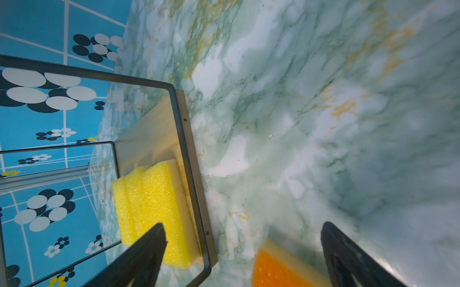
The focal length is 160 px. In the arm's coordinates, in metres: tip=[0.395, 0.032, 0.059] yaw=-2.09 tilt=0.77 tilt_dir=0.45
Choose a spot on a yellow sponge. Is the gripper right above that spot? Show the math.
Yellow sponge: at (151, 202)
Going straight down, the gripper lands at: (277, 201)
Error right in the image ≈ -0.168 m
Error up in the image ≈ -0.035 m
Image right, in the arm's axes = (cos(yaw), sin(yaw)) = (cos(-2.09), sin(-2.09)) = (-0.496, -0.868)
Image up, in the arm's axes = (-sin(yaw), cos(yaw)) = (0.868, -0.496)
Move = error right × image right + error up × image up = -0.168 × (-0.496, -0.868) + (-0.035) × (0.868, -0.496) = (0.053, 0.163) m
Target = tip + move = (0.395, 0.032) + (0.053, 0.163) = (0.448, 0.195) m
Distance to move = √(0.053² + 0.163²) = 0.171 m
Lined up (within 0.02 m)? 0.171 ≥ 0.02, so no
